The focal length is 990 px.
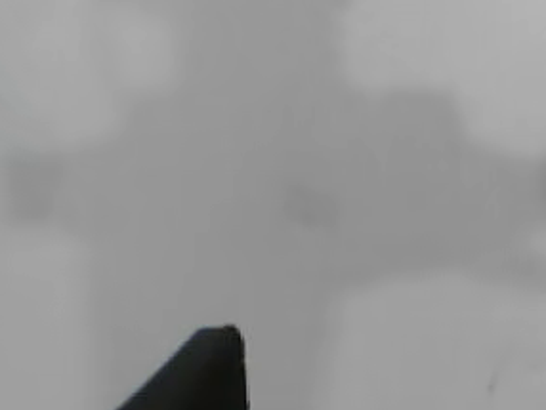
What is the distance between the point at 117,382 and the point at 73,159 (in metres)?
0.07

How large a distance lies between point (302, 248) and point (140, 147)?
0.06 meters

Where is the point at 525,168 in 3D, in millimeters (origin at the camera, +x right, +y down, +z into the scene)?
(79, -11, 301)

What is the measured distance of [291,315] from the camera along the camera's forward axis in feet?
1.06

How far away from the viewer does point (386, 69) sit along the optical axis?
304 mm

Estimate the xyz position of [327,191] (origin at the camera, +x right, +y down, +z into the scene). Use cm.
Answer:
(1.7, -0.4, 31.4)

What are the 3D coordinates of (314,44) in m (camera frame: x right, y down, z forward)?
(0.013, -0.050, 0.307)

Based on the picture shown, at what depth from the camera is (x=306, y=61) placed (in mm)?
308

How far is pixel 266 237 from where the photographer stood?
1.050ft

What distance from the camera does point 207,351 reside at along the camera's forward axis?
0.371ft

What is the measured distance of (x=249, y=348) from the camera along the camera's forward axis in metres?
0.33

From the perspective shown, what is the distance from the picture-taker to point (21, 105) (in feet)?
1.08

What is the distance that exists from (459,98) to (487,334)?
7.7 centimetres

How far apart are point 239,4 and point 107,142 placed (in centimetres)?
6.1

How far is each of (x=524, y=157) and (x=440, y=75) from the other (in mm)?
37

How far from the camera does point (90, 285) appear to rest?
332mm

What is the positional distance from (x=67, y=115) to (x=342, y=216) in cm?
9.3

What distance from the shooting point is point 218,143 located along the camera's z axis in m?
0.32
